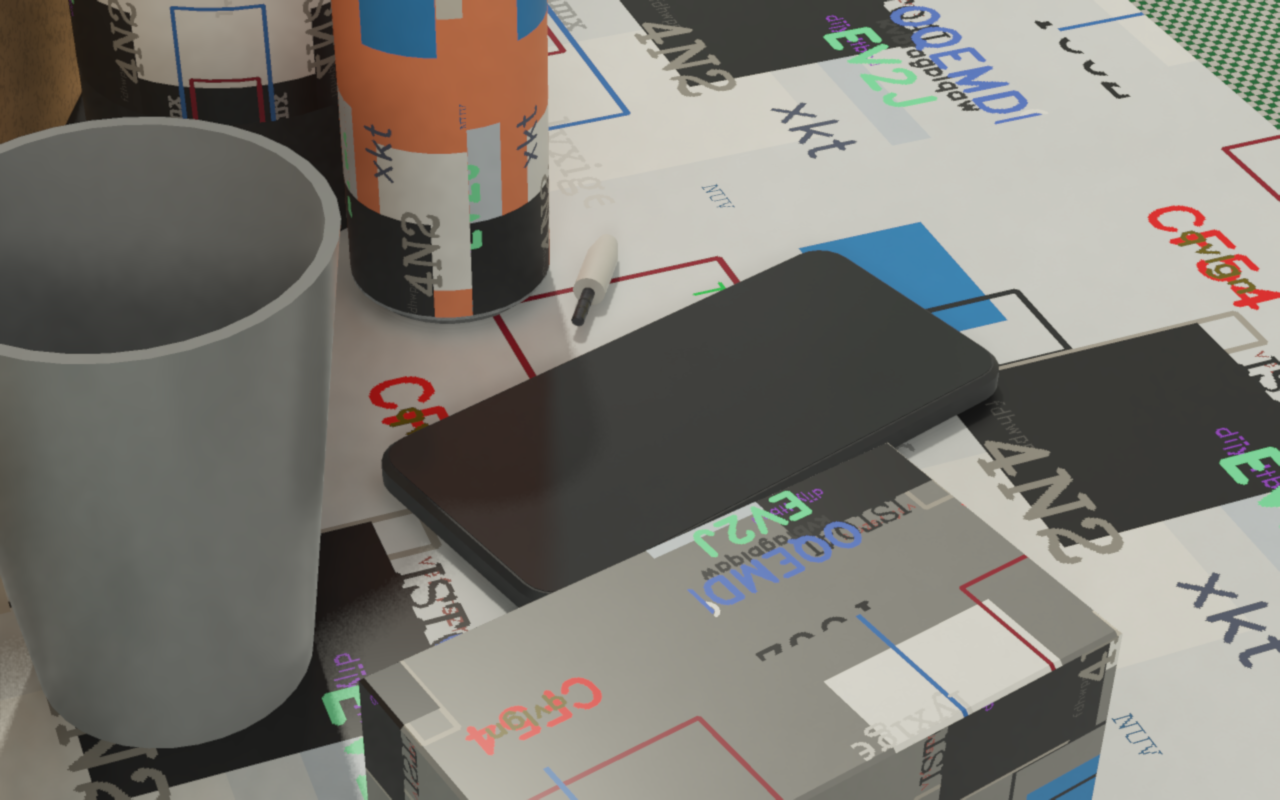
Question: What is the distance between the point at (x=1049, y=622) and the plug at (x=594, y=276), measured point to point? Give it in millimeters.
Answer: 229 mm

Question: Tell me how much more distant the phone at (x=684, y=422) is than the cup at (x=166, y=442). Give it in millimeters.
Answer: 137 mm

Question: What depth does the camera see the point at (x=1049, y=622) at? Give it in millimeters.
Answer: 432 mm

